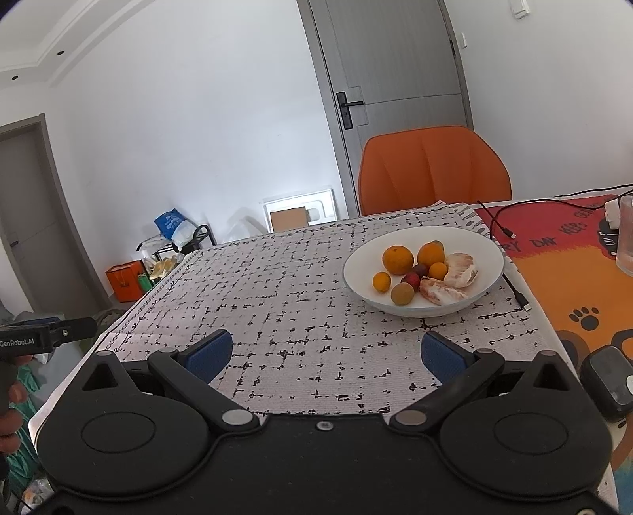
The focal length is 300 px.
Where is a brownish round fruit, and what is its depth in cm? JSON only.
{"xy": [396, 258], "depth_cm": 38.3}
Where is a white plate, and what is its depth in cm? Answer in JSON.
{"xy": [363, 263], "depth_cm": 40.3}
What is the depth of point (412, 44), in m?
1.35
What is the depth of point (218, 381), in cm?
29.5
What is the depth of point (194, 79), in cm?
156.1
